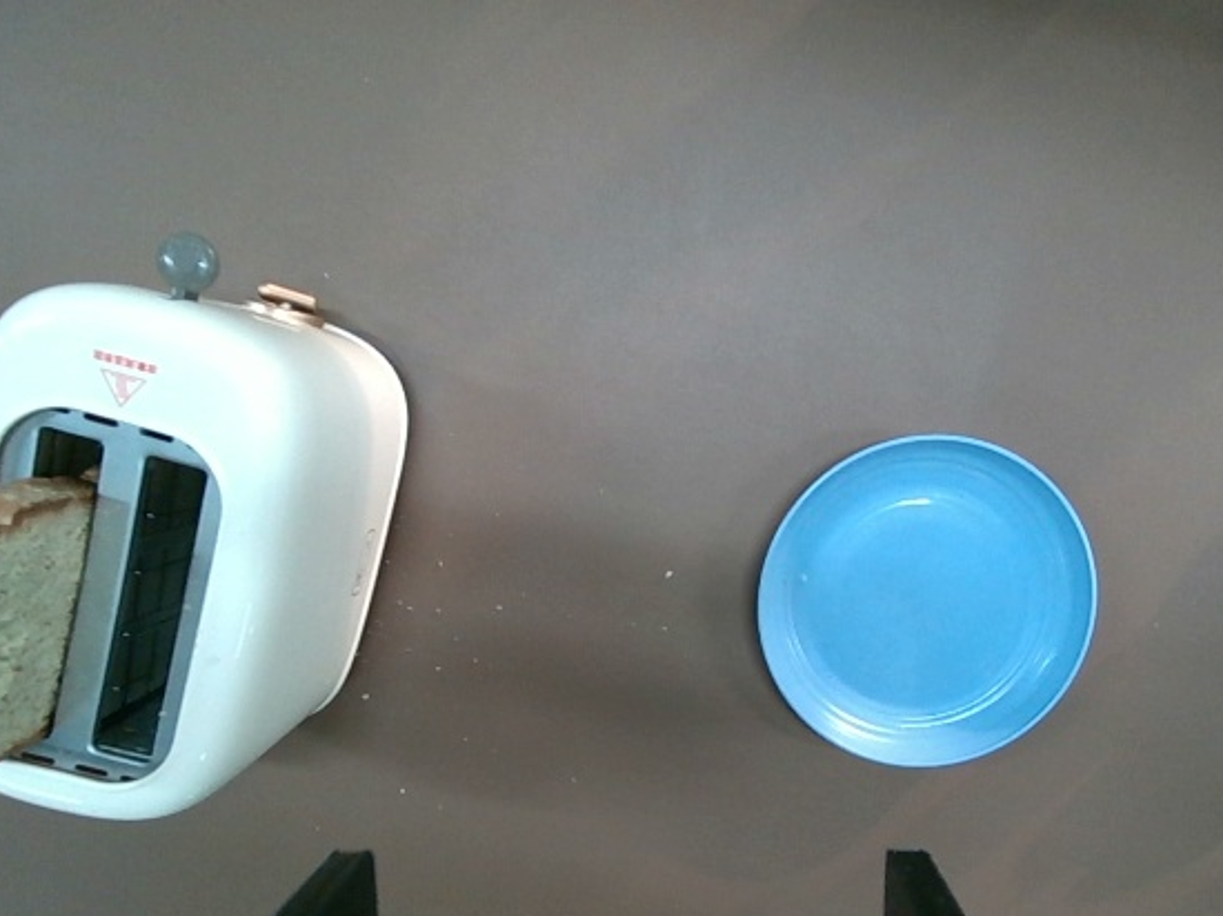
<question>in this photo, which way does the toaster at pixel (243, 427) have to slide to end up at the slice at pixel (30, 523): right or left?</question>
<answer>left</answer>
<question>Seen from the wrist camera, is moving the blue plate at pixel (930, 572) toward the toaster at pixel (243, 427) a move to the right or to the left?</question>
<answer>left</answer>
<question>In the robot's view, is the blue plate at pixel (930, 572) wider than 500 millimeters? Answer yes or no.</question>
<answer>no</answer>
<question>With the camera as the reference point, is the blue plate at pixel (930, 572) closer or farther than the toaster at pixel (243, 427)?</question>
<answer>farther</answer>
<question>If the blue plate at pixel (930, 572) were pushed to the slice at pixel (30, 523), would it move closer to the viewer or farther from the viewer?</question>
<answer>closer</answer>
<question>For reaching the blue plate at pixel (930, 572), does the toaster at pixel (243, 427) go up or down in the picture?</question>
<answer>down</answer>
